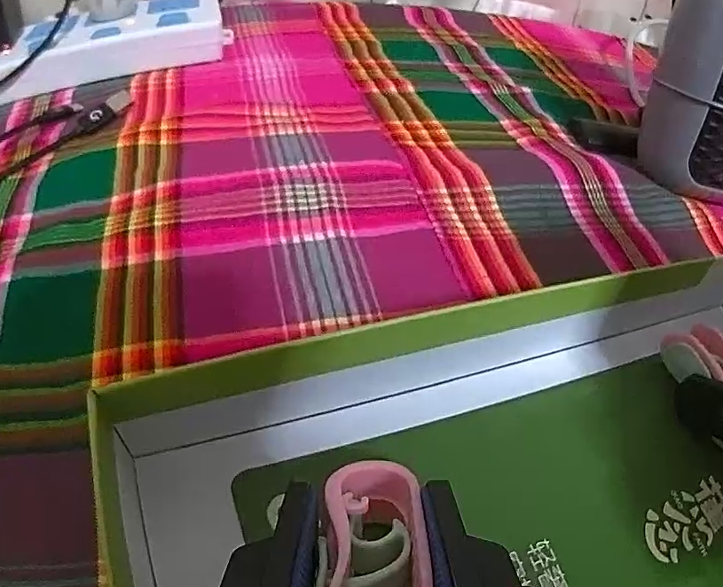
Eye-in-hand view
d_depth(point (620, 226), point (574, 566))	10.6 cm
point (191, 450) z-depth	13.7 cm
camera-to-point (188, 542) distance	12.1 cm
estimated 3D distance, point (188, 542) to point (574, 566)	10.1 cm
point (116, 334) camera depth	16.1 cm
